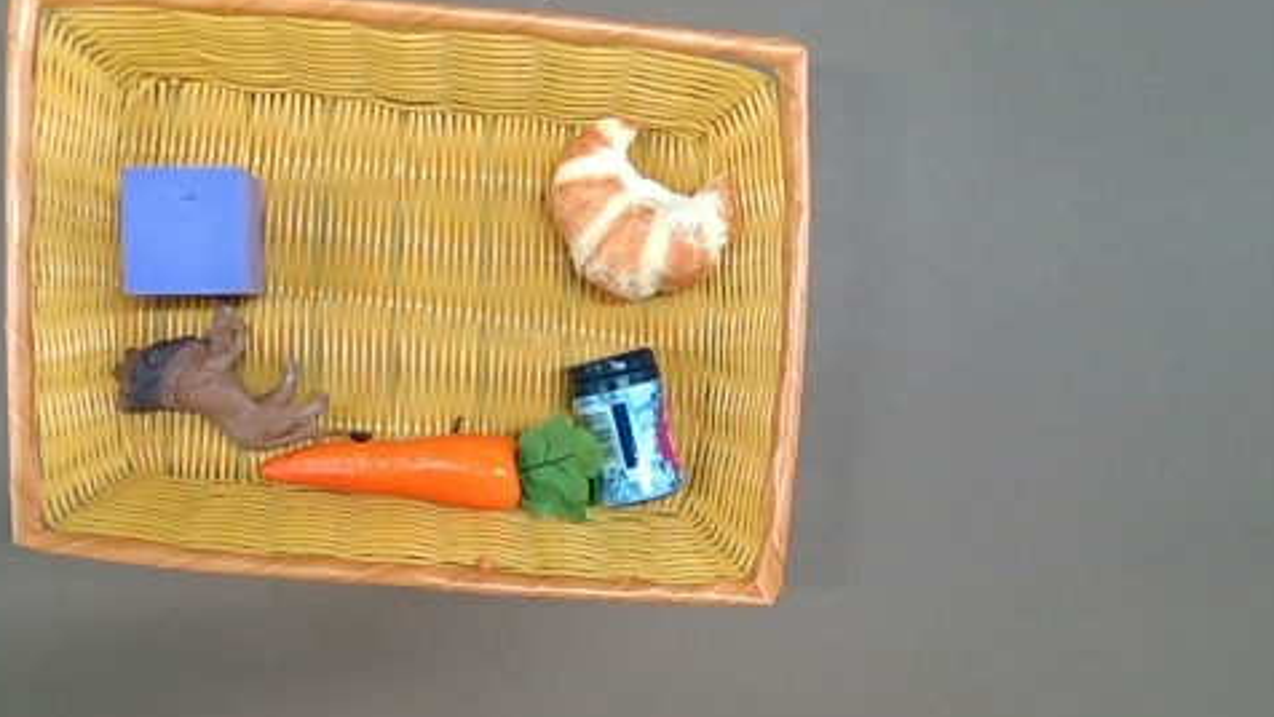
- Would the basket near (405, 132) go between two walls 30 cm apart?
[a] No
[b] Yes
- a
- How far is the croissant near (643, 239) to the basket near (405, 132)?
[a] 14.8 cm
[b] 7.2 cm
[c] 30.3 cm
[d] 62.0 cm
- a
